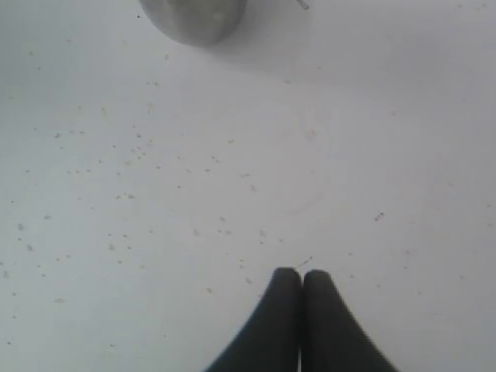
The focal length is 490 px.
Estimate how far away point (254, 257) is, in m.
0.364
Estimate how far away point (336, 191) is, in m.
0.372
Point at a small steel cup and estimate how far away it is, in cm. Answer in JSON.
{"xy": [195, 12], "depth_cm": 34.2}
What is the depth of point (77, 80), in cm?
40.4
